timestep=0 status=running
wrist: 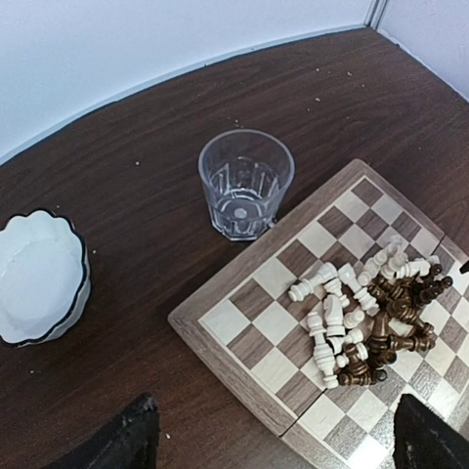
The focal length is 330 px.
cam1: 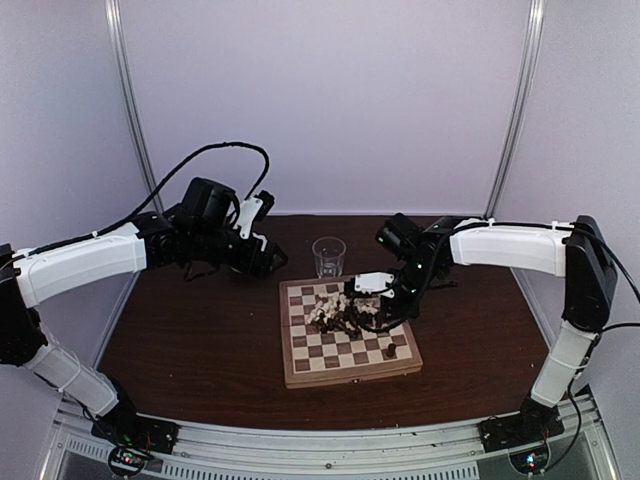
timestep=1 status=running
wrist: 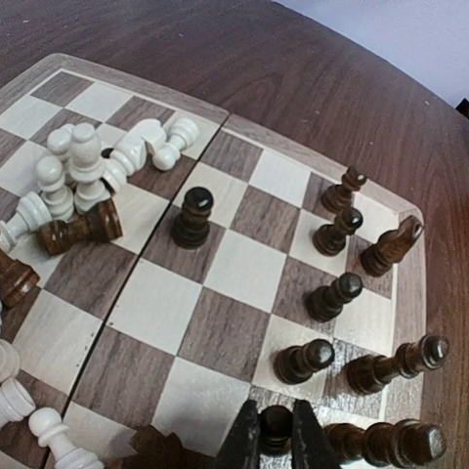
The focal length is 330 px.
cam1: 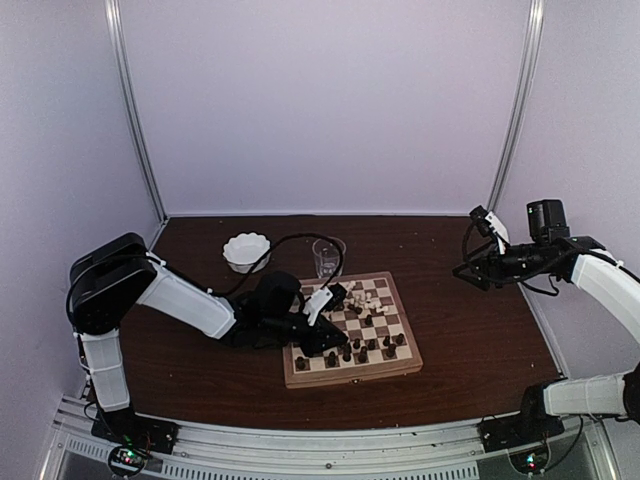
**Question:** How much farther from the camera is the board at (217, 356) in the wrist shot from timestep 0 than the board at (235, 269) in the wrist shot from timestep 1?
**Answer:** 129 mm

